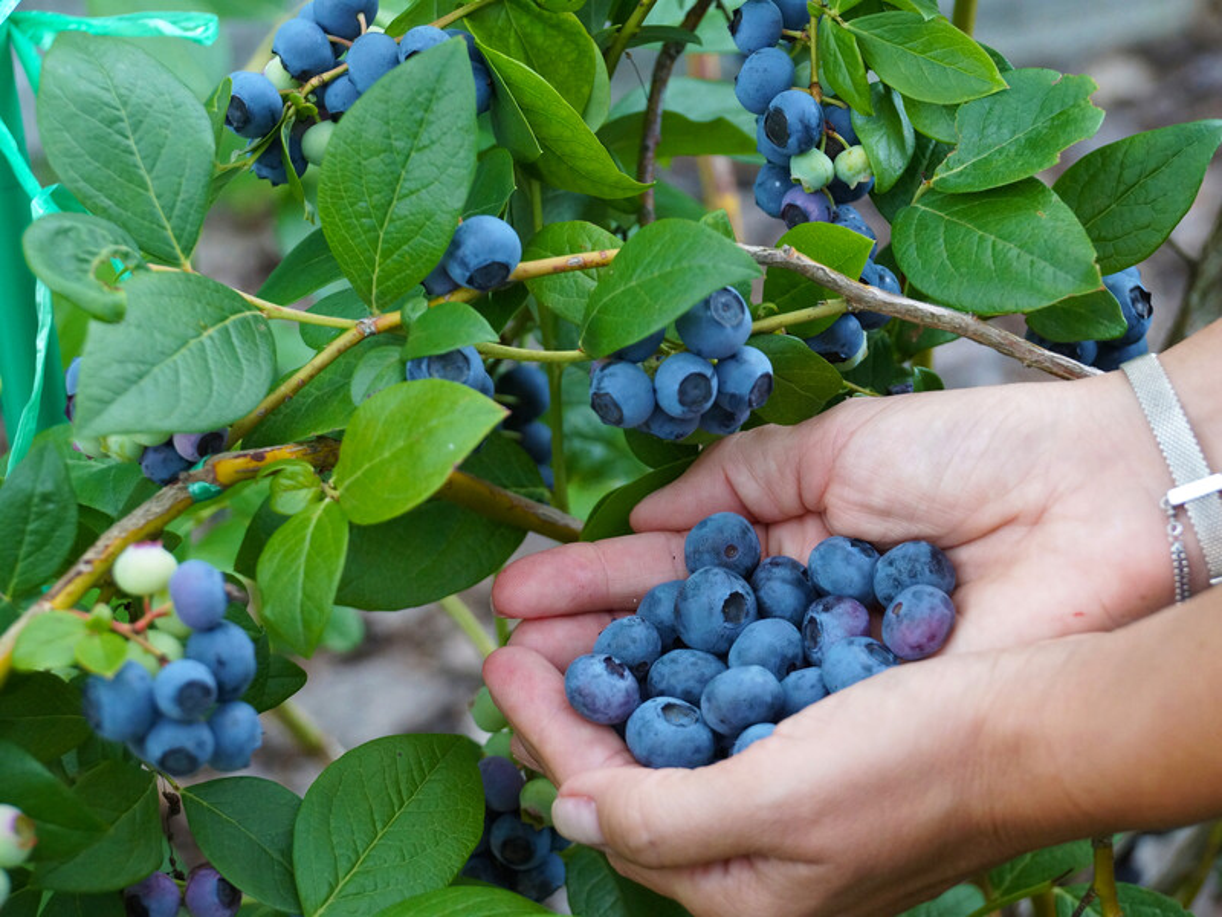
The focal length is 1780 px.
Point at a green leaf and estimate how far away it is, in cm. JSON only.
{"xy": [400, 173], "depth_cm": 32.3}
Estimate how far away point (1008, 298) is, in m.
0.35
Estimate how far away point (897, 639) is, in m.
0.36
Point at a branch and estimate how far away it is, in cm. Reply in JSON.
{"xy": [920, 312], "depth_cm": 35.6}
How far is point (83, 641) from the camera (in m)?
0.28
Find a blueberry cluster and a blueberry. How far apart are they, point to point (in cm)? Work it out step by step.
Blueberry cluster: pixel (756, 641), depth ≈ 36.5 cm
Blueberry: pixel (669, 734), depth ≈ 34.8 cm
Difference in the image plane ≈ 2.5 cm
Depth difference = 36.5 - 34.8 = 1.7 cm
Distance = √(difference in the image plane² + depth difference²) = √(2.5² + 1.7²) = 3.0 cm
